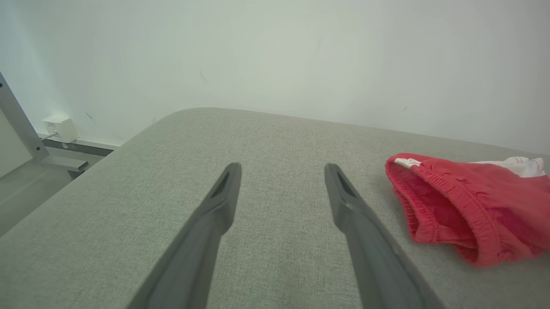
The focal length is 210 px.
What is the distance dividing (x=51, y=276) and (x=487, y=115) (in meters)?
0.897

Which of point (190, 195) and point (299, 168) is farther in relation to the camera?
point (299, 168)

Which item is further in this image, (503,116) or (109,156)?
(503,116)

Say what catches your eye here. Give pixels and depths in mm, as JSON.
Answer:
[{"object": "small white box", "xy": [60, 127], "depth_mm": 738}, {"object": "white wall", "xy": [275, 52], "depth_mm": 541}]

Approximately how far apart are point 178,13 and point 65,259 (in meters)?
0.588

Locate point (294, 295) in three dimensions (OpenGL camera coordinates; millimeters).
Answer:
(14, -105, -163)

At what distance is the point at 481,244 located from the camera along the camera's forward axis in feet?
0.517

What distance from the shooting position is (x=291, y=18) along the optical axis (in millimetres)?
498

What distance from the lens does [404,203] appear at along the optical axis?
0.713 feet

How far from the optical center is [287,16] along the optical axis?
0.496 metres

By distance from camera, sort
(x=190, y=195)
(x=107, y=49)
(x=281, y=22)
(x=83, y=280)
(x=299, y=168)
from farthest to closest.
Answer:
(x=107, y=49) → (x=281, y=22) → (x=299, y=168) → (x=190, y=195) → (x=83, y=280)

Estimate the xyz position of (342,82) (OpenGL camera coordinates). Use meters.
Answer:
(0.181, 0.223, -0.561)

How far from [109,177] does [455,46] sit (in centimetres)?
74.9

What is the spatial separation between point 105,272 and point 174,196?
0.092m

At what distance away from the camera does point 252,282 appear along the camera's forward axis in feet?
0.555

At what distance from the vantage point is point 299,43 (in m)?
0.525

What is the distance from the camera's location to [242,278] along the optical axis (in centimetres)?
17.1

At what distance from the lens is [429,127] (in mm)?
591
